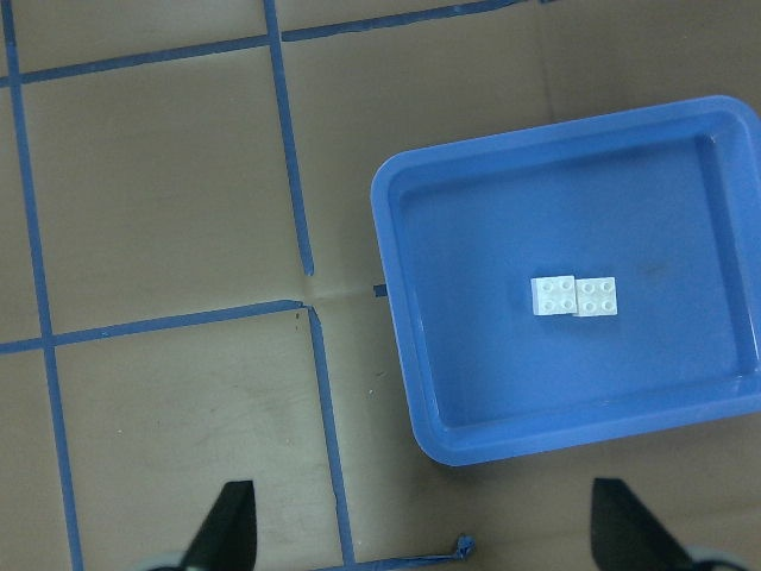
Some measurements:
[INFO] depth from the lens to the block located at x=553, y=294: 18.5 in
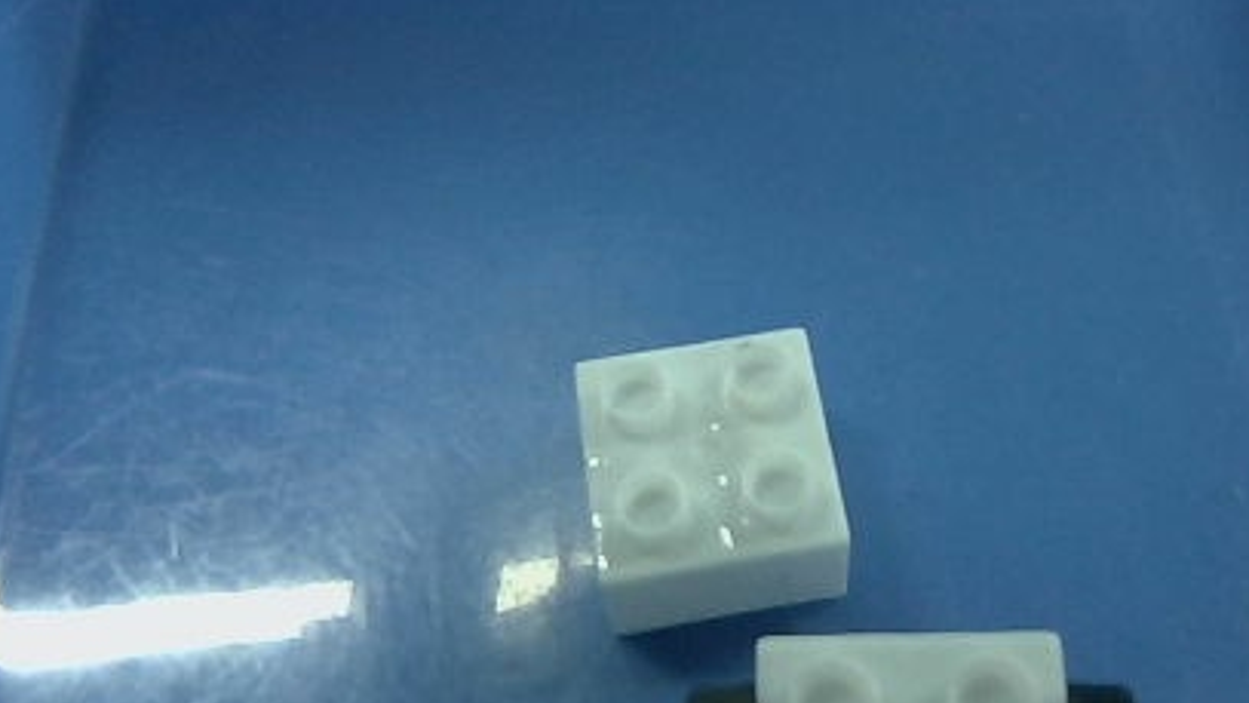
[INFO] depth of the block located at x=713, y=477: 7.2 in
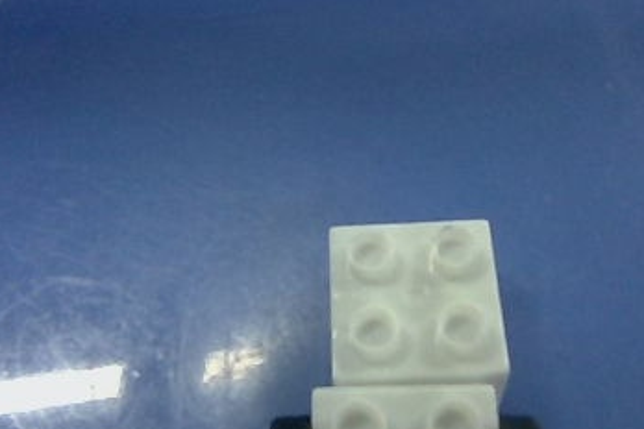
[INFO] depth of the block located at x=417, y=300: 6.4 in
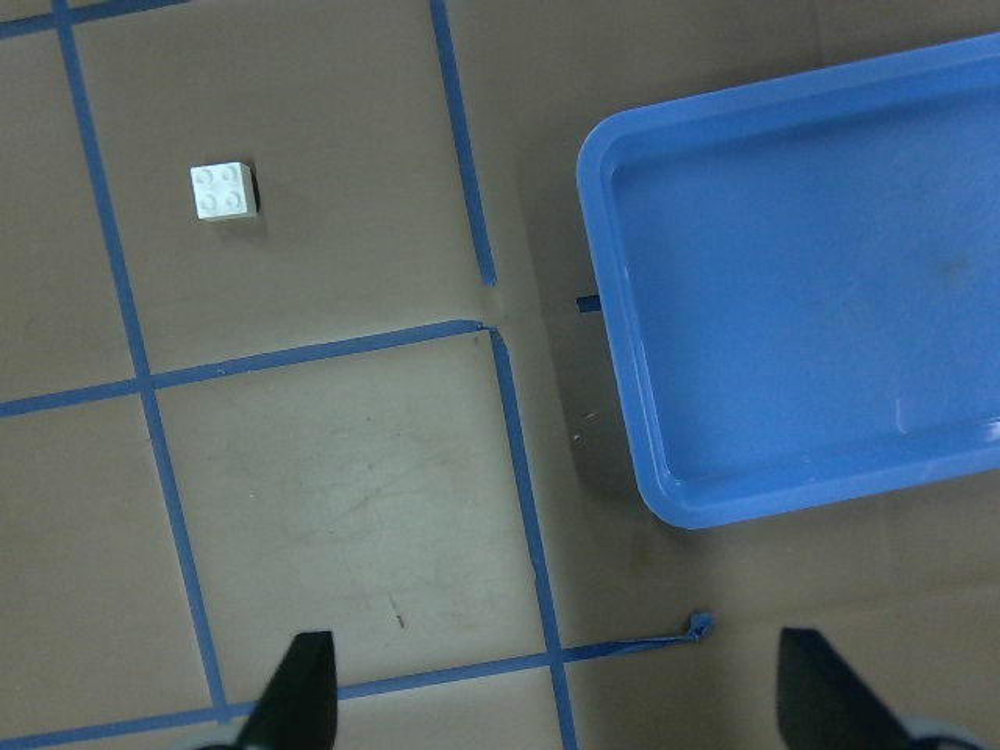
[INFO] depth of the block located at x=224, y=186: 17.2 in
